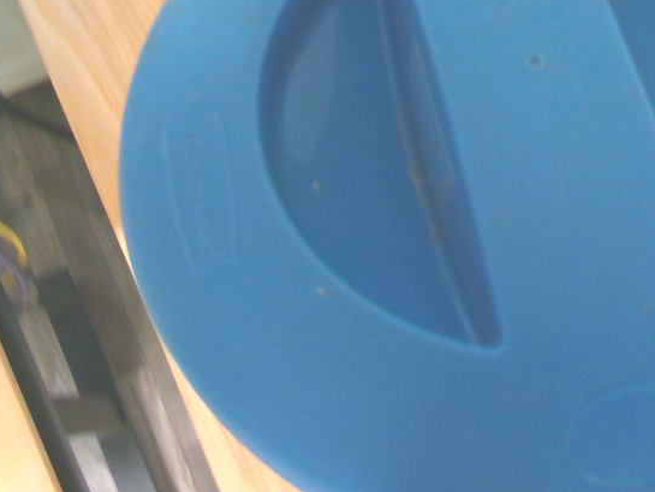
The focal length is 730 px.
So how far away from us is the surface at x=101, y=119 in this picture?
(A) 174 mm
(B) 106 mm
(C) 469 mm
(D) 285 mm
C

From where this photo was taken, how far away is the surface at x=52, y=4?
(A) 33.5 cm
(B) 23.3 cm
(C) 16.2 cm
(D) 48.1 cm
D

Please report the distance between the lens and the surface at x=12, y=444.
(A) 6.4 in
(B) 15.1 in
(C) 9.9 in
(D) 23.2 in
D

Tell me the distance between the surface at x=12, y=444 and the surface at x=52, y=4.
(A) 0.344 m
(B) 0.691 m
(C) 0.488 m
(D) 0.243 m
A

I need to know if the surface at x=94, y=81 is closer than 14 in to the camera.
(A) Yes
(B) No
B

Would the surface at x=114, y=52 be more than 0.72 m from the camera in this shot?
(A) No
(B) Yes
A

